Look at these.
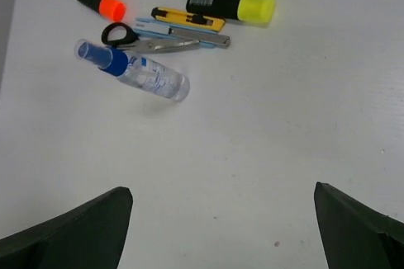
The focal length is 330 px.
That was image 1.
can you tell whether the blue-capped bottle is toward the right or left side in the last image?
left
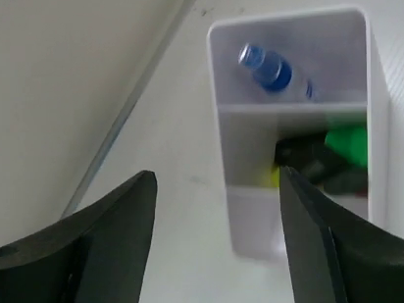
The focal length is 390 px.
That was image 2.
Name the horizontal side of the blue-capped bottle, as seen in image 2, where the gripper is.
left
